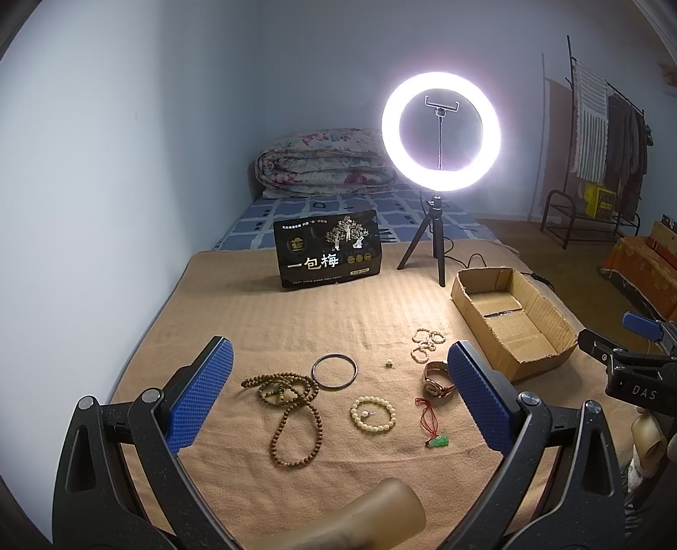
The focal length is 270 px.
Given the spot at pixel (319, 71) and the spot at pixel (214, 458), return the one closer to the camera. Closer: the spot at pixel (214, 458)
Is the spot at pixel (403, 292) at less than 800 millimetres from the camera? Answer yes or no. yes
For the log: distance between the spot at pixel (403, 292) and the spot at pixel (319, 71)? About 1561 millimetres, straight-line.
